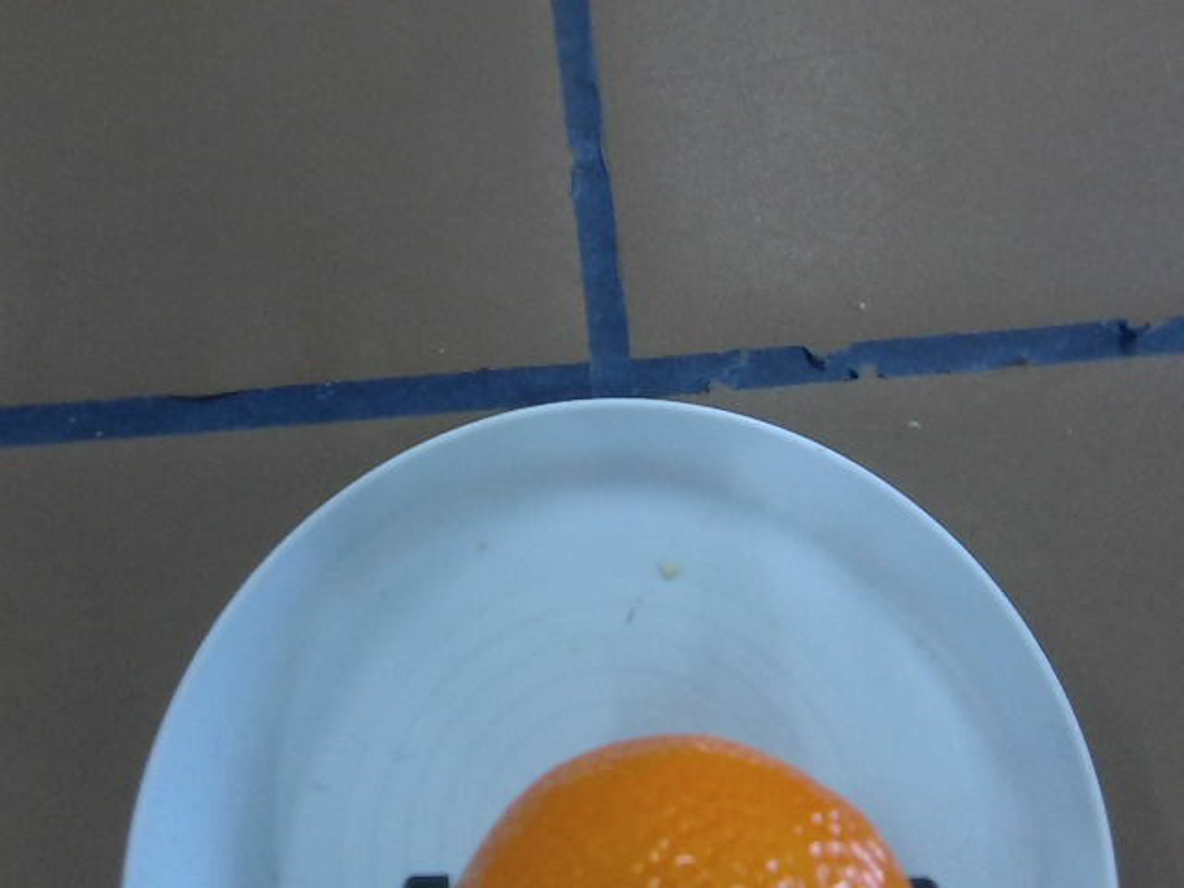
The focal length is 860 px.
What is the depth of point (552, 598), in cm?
19.1
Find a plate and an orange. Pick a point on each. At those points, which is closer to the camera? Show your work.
Plate: at (557, 581), depth ≈ 19.2 cm
Orange: at (655, 813), depth ≈ 15.6 cm
Depths: 15.6 < 19.2
Closer to the camera: orange
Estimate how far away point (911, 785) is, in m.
0.183
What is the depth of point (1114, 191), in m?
0.217
